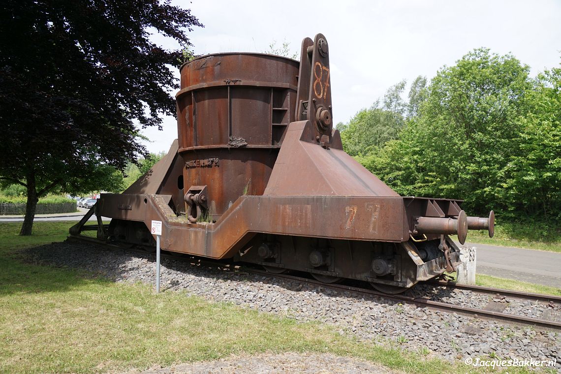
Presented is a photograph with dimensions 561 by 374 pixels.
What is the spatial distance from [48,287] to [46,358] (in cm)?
332

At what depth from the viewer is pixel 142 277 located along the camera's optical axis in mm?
7457

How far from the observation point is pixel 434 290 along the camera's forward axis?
20.8 feet

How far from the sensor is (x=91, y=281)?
23.7 ft

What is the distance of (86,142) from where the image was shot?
8.63 meters

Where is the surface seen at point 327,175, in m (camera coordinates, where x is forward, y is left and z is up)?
(5.96, -0.75, 0.19)

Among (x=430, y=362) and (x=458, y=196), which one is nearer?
(x=430, y=362)

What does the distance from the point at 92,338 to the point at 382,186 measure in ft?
18.0

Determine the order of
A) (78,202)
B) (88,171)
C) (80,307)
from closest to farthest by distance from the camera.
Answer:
(80,307) → (88,171) → (78,202)

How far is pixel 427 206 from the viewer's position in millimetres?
5535

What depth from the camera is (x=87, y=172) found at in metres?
14.9

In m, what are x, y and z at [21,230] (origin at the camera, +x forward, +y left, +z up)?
(14.81, 10.36, -1.74)

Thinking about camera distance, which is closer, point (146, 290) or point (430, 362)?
point (430, 362)

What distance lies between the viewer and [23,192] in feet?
124

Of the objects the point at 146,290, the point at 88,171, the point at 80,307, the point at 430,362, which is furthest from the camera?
the point at 88,171

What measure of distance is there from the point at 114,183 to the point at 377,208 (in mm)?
14791

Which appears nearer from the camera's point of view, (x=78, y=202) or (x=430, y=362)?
(x=430, y=362)

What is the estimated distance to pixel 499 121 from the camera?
19.3 meters

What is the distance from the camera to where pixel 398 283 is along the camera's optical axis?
5.46 m

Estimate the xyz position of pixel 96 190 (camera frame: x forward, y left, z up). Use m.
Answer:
(16.67, 8.31, -0.14)

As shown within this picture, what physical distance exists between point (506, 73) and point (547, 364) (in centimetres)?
2095

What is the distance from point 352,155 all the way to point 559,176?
69.9 feet

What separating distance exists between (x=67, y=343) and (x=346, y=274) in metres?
3.93
